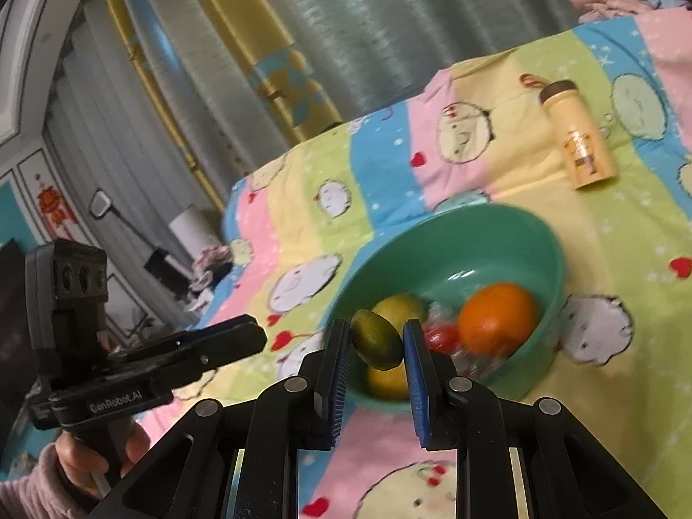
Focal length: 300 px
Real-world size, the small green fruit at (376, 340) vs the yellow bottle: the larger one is the yellow bottle.
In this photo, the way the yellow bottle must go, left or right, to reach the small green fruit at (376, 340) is left.
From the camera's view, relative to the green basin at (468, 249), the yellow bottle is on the right.
